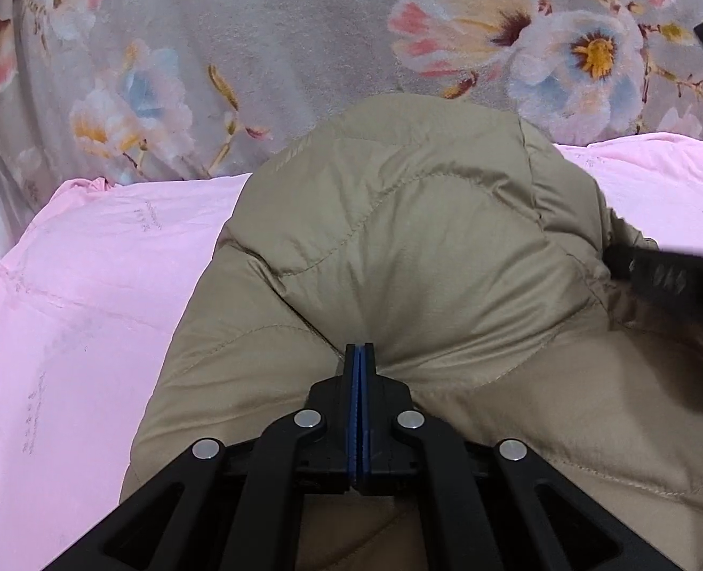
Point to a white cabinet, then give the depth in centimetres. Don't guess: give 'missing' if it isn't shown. missing
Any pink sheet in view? Yes.
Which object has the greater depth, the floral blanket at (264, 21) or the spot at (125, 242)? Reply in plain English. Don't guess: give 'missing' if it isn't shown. It's the spot at (125, 242).
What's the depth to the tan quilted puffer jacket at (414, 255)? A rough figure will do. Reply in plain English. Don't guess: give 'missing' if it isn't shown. Somewhere near 12 centimetres.
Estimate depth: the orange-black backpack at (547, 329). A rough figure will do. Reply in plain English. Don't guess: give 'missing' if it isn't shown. missing
